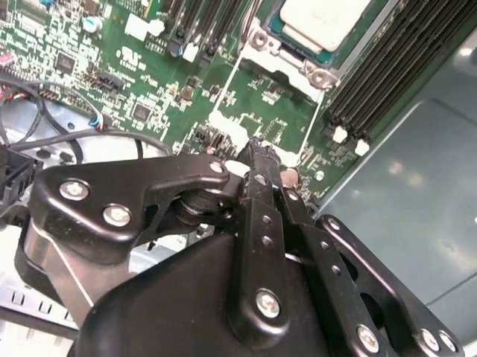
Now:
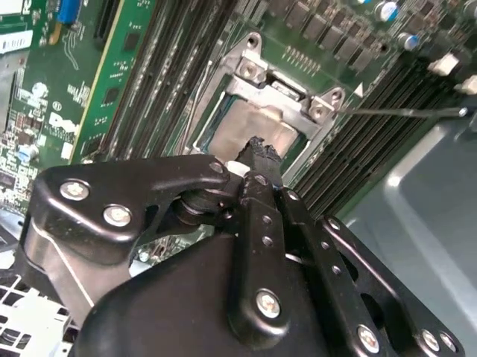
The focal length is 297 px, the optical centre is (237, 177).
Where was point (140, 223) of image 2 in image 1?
on the gripper
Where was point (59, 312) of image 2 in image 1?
hidden
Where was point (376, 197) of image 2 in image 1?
[443, 74]
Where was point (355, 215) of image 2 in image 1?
[419, 99]
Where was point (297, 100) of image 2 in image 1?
out of view
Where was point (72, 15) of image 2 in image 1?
out of view
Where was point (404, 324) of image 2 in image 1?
on the gripper
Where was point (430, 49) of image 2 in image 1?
out of view
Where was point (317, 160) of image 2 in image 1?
[386, 32]
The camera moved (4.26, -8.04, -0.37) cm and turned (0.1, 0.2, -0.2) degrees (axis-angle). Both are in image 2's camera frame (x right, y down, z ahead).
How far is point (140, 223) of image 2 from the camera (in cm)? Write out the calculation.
Same point in image 1: it moves with the camera, so can't triangulate
Depth ≈ 7.2 cm
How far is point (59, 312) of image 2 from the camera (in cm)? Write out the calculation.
Same point in image 1: hidden, so can't triangulate
Depth ≈ 24.3 cm
